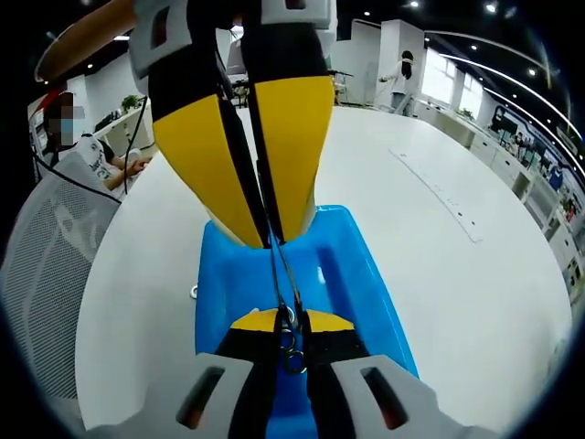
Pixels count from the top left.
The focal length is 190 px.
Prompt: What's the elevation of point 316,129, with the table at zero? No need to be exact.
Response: roughly 14 centimetres

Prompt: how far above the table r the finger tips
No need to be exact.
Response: roughly 3 centimetres

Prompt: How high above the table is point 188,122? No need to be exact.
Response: roughly 15 centimetres

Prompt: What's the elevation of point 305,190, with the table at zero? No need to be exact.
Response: roughly 13 centimetres

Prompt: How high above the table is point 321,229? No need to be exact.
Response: roughly 3 centimetres

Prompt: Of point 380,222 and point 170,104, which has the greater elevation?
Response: point 170,104

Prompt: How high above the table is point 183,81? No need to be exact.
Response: roughly 16 centimetres

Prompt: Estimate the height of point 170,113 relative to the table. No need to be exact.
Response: roughly 15 centimetres

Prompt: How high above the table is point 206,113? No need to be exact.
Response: roughly 15 centimetres

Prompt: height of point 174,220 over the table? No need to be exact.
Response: roughly 0 centimetres

